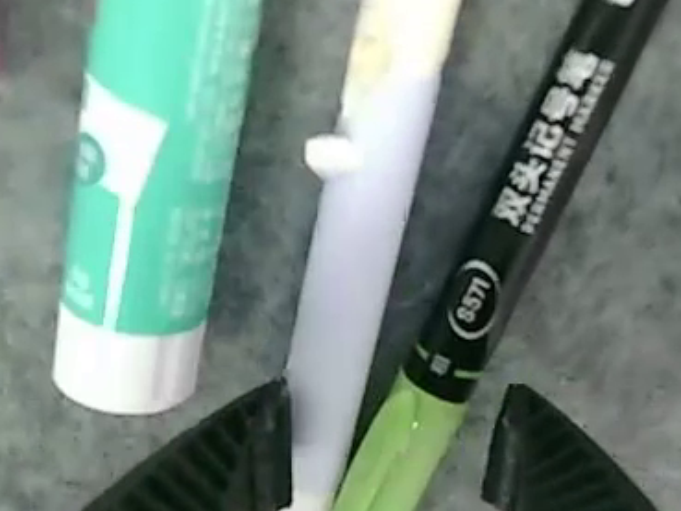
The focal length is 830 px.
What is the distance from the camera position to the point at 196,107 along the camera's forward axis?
10.2 cm

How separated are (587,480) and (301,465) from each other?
46 mm

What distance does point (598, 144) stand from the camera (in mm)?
122

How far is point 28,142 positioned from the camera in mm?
121

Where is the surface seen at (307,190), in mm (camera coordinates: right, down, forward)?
(-5, -10, 124)

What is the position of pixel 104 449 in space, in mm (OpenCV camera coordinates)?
(-39, 32, 138)

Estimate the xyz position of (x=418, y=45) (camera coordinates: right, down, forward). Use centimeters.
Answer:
(1.0, -2.7, 10.9)

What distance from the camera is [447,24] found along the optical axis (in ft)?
0.358

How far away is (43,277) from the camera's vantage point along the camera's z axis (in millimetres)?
127

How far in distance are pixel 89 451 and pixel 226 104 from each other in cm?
6.7

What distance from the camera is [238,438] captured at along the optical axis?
4.53 inches

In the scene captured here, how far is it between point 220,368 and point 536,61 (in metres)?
0.067

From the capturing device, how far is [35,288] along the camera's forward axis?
0.420 feet

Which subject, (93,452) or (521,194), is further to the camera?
(93,452)

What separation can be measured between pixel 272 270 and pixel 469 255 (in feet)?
0.099

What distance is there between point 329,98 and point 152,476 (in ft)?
0.186

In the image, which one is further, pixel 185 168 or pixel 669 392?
pixel 669 392

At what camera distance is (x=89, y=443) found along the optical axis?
137mm

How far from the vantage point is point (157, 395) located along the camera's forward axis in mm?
114

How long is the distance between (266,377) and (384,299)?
24mm
